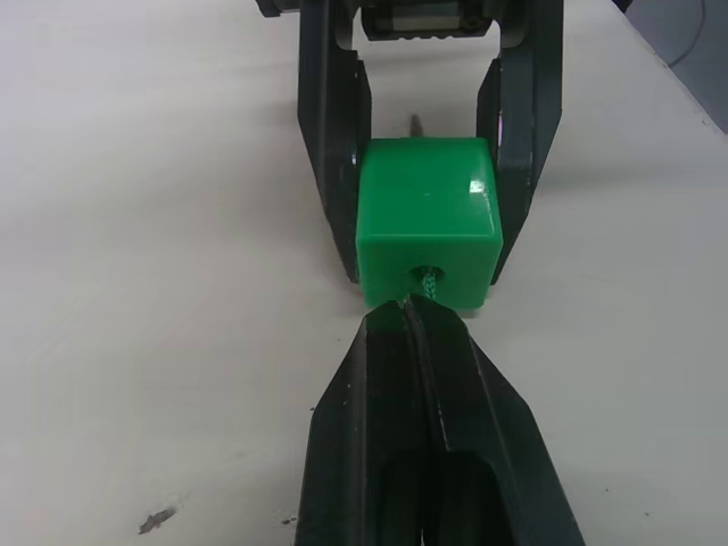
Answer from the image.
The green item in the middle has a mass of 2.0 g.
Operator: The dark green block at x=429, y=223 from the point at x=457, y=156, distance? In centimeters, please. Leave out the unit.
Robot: 2
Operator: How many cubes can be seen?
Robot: Just one
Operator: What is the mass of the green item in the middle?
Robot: The green item in the middle has a mass of 2.0 g.
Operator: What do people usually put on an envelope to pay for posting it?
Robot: A postage stamp
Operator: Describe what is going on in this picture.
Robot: A black gripper at the top holds a green cube between its jaws over a white, slightly marked surface. A second pair of black jaws reaches in from the bottom and is closed near a green cord that comes out of a hole in the cube.
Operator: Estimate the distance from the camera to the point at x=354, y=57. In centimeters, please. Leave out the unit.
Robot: 11
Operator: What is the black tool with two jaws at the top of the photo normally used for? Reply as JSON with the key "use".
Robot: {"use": "gripping and holding objects"}
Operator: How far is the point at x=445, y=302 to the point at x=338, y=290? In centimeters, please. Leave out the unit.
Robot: 3
